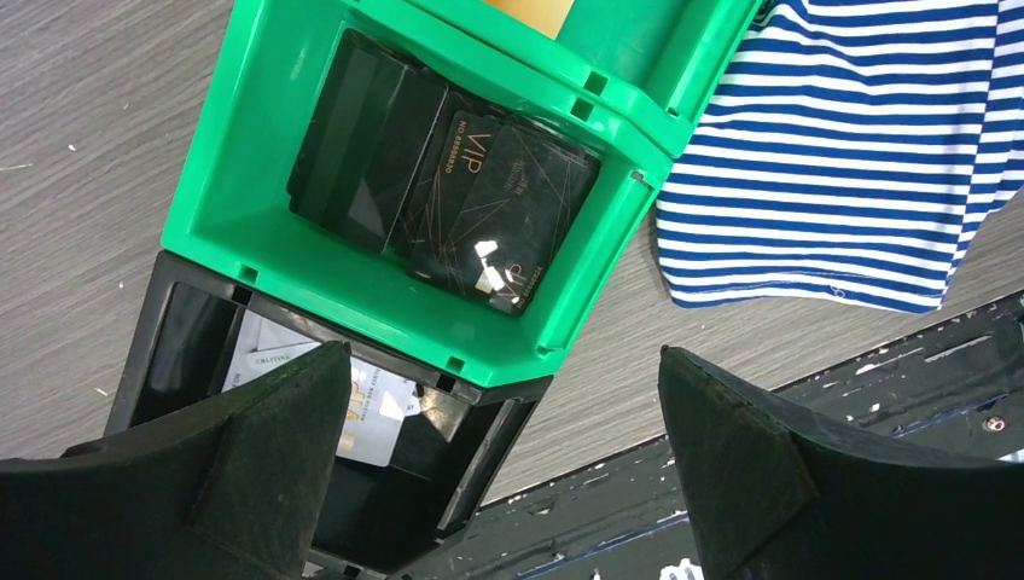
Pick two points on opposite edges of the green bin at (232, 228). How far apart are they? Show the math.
Real size ≈ 17.9 cm
Edge pixels: (209, 92), (611, 267)
Size in pixels = sqrt((611 - 209)^2 + (267 - 92)^2) = 438 px
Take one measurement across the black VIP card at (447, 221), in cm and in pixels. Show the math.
Real size ≈ 8.4 cm
Edge pixels: (432, 281), (476, 116)
Size in pixels = sqrt((476 - 432)^2 + (281 - 116)^2) = 171 px
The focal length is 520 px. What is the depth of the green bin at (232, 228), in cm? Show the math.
Distance from the camera = focal length * real size / size in pixels = 520 * 17.9 / 438 = 21.3 cm
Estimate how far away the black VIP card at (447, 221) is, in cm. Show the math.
Distance from the camera = focal length * real size / size in pixels = 520 * 8.4 / 171 = 25.5 cm
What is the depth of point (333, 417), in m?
0.134
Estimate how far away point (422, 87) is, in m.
0.243
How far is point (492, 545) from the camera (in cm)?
34.1
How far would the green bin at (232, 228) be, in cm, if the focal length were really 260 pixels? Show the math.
Distance from the camera = focal length * real size / size in pixels = 260 * 17.9 / 438 = 10.6 cm
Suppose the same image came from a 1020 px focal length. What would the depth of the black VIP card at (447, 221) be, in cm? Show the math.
Distance from the camera = focal length * real size / size in pixels = 1020 * 8.4 / 171 = 50.1 cm
